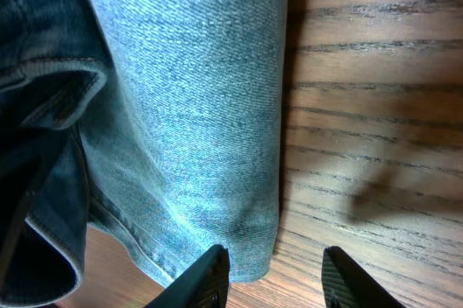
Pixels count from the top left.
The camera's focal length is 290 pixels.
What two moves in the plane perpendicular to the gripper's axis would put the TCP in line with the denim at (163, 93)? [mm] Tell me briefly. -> It's 30 millimeters left and 55 millimeters up.
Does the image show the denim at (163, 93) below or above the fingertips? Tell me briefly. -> In the image, the denim at (163, 93) is above the fingertips.
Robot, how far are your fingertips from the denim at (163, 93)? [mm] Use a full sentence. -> The separation between the fingertips and the denim at (163, 93) measures 63 millimeters.
